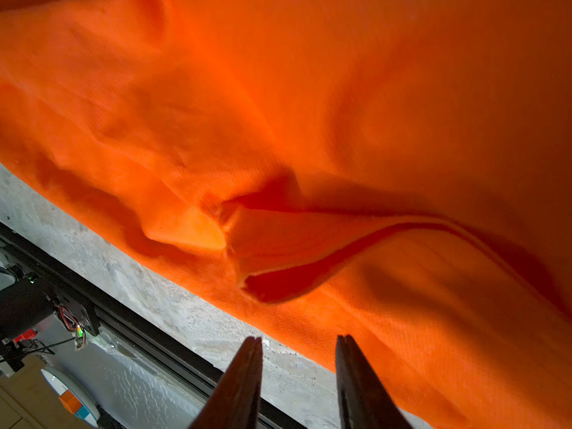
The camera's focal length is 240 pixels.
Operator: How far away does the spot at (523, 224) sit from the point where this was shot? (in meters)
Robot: ~0.072 meters.
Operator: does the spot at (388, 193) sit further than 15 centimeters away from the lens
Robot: No.
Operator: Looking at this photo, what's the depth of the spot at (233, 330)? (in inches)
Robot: ~8.6 inches.
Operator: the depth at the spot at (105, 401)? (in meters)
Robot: ~0.586 meters.
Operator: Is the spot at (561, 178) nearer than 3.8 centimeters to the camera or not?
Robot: No.
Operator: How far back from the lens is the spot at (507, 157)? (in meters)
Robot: ~0.066 meters.
